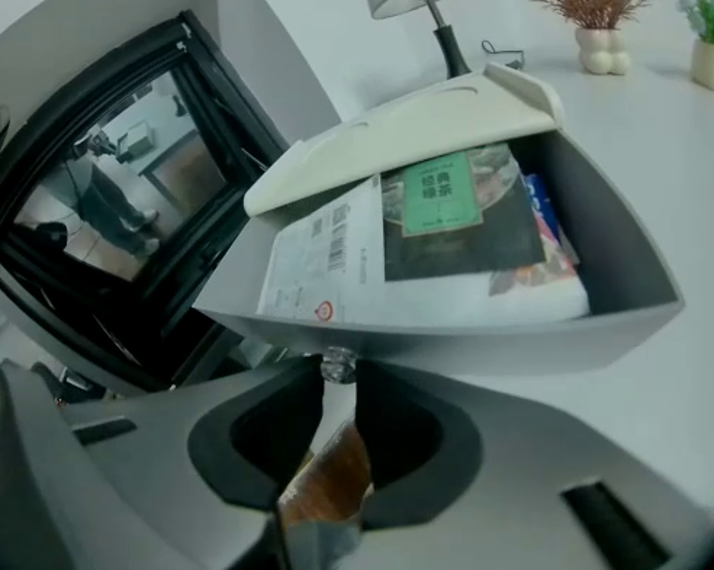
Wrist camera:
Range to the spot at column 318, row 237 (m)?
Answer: Approximately 0.15 m
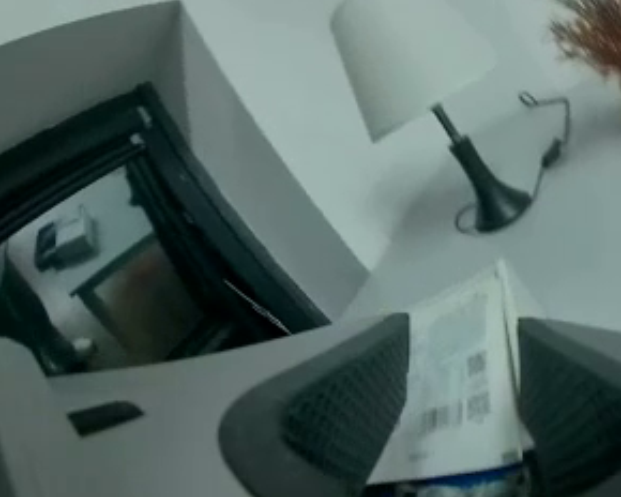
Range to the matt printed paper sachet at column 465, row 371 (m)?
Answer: Approximately 0.18 m
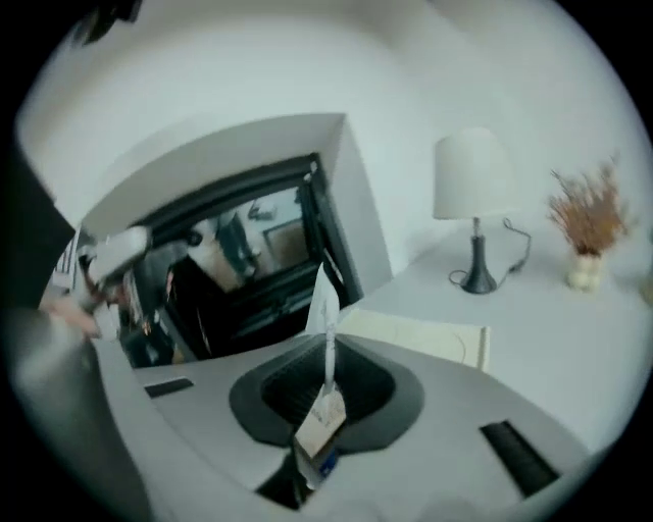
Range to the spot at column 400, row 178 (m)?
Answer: Approximately 0.51 m
